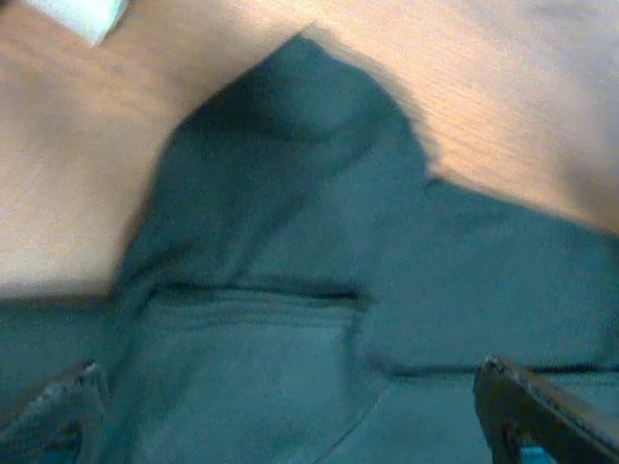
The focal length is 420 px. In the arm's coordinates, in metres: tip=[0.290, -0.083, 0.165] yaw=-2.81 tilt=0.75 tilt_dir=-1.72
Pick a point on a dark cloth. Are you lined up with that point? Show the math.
Dark cloth: pixel (330, 279)
Going straight down, the gripper lands at: (173, 338)
Offset right in the picture ≈ 0.107 m
Offset up in the picture ≈ 0.040 m
Picture right, in the arm's axes = (cos(yaw), sin(yaw)) = (cos(-2.81), sin(-2.81)) = (-0.946, -0.326)
Picture up, in the arm's axes = (-sin(yaw), cos(yaw)) = (0.326, -0.946)
Move = offset right · picture right + offset up · picture up = 0.107 · (-0.946, -0.326) + 0.040 · (0.326, -0.946) = (-0.088, -0.073) m
New position = tip + move = (0.290, -0.083) + (-0.088, -0.073) = (0.202, -0.156) m
Distance to move = √((-0.088)² + (-0.073)²) = 0.114 m
Lined up (within 0.02 m)? 0.114 ≥ 0.02, so no
